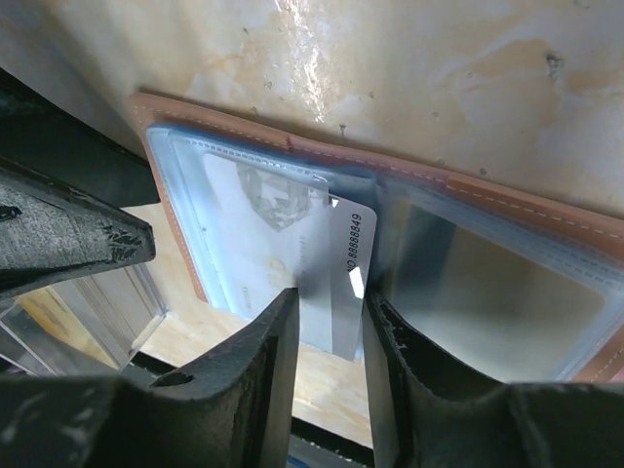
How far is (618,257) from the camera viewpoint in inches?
3.68

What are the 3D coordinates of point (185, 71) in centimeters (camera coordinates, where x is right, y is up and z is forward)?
(-3.5, 4.5, 12.1)

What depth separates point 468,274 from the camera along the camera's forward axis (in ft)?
0.389

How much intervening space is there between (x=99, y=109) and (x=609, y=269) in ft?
0.542

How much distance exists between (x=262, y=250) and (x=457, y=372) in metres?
0.084

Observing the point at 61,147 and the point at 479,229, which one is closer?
the point at 479,229

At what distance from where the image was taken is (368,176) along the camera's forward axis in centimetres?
11.0

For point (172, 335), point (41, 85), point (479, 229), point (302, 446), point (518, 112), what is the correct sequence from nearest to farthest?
point (518, 112) < point (479, 229) < point (41, 85) < point (172, 335) < point (302, 446)

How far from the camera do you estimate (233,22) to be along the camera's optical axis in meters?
0.102

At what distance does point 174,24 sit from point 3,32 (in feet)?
0.258

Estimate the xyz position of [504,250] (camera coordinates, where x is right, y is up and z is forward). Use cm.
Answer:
(5.0, -0.4, 10.7)

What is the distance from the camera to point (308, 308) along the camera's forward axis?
0.157 metres

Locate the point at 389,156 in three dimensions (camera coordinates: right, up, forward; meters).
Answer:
(0.020, 0.020, 0.106)

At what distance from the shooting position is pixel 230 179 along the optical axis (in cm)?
12.9

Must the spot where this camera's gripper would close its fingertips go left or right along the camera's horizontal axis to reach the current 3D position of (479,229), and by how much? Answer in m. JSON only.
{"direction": "right", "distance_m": 0.037}

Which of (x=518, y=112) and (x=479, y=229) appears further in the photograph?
(x=479, y=229)

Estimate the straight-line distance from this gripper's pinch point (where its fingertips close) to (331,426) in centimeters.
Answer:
16.1

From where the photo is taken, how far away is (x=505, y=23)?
74 millimetres

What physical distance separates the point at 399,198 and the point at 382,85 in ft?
0.101

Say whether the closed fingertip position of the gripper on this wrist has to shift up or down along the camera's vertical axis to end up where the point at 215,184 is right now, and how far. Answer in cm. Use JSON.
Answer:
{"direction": "up", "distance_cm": 3.7}

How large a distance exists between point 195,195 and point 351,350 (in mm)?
82

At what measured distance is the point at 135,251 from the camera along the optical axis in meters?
0.132

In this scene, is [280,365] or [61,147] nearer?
[280,365]

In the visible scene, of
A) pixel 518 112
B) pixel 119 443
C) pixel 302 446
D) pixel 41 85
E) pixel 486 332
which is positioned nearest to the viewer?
pixel 119 443

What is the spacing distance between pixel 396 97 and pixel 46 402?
0.280ft

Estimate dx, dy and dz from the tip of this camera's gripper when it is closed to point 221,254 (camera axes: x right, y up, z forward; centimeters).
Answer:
(-4.0, 1.4, 0.9)

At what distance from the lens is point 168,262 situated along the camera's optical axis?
0.703 ft
